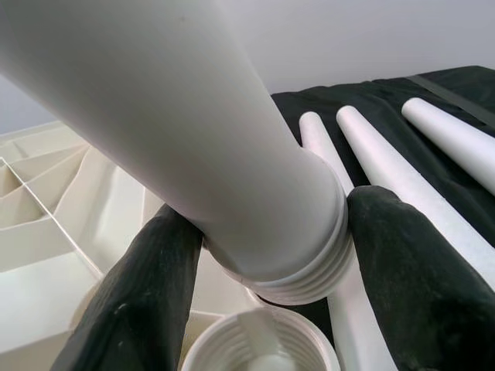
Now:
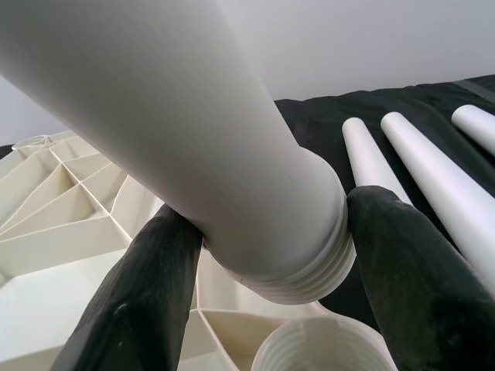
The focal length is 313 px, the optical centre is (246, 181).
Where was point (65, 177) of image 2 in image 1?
[10, 178]
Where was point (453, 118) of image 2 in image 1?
[403, 111]
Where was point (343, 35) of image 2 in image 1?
[300, 31]
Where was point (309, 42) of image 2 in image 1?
[267, 37]
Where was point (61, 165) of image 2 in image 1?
[6, 166]
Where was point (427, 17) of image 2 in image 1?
[378, 14]
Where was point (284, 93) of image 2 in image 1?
hidden
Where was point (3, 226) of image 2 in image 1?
out of view
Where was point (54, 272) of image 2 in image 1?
out of view
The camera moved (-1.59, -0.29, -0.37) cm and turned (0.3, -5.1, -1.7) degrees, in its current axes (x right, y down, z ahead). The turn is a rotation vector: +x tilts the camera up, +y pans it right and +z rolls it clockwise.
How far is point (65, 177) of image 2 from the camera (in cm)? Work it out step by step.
Match in image 1: (10, 178)
Lens distortion: small
Corrected for the turn = (10, 178) rotated by (-0.3, 5.1, 1.7) degrees = (51, 174)
Parallax in x = 51 − 65 = -14 px
Pixels from centre = 51 − 246 = -195 px
Depth = (focal length × move right − pixels from centre × move ahead) / parallax = (313 × (-1.59) − (-195) × (-0.37)) / (-14) = (-497.67 − 72.15) / (-14) = -569.82 / (-14) = 40.7 cm
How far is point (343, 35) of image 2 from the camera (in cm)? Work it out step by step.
Match in image 1: (300, 31)
Lens distortion: small
Corrected for the turn = (300, 31) rotated by (-0.3, 5.1, 1.7) degrees = (334, 32)
Parallax in x = 334 − 343 = -9 px, too small to triangulate
Depth by eye ≈ 48.4 cm
